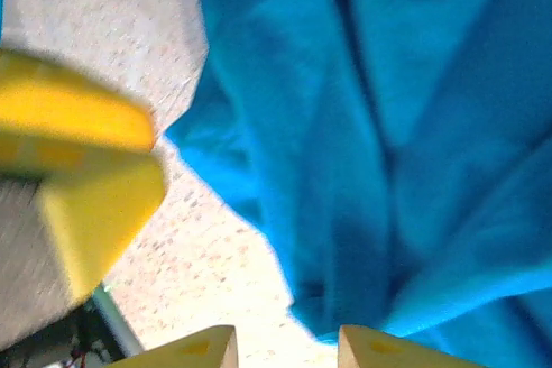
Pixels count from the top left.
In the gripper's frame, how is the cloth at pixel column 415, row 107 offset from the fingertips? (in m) right 0.043 meters, then up 0.030 meters, then forward 0.075 meters
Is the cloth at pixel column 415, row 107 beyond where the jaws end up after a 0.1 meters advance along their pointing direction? no
